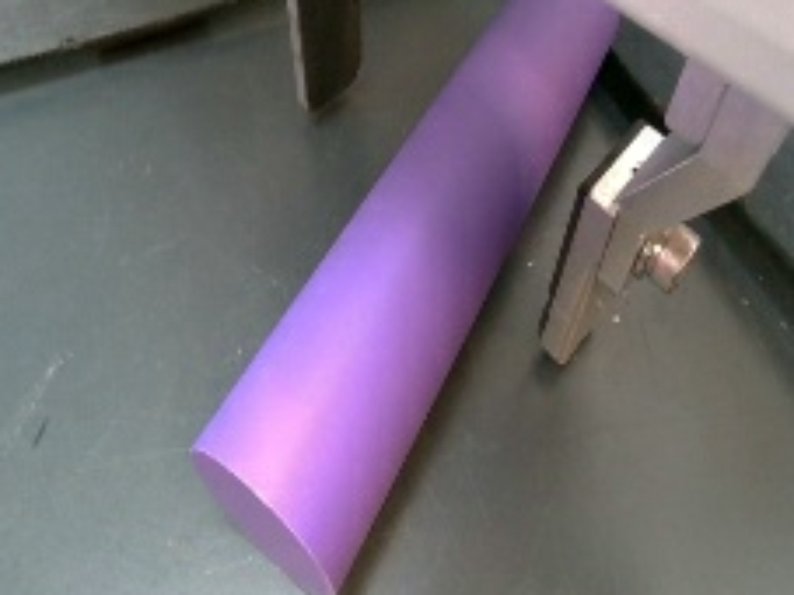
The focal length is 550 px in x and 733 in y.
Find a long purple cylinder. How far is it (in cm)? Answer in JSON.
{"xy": [313, 442], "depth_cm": 9.0}
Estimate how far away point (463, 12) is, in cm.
20.3
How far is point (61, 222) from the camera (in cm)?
15.1
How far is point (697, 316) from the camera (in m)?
0.14
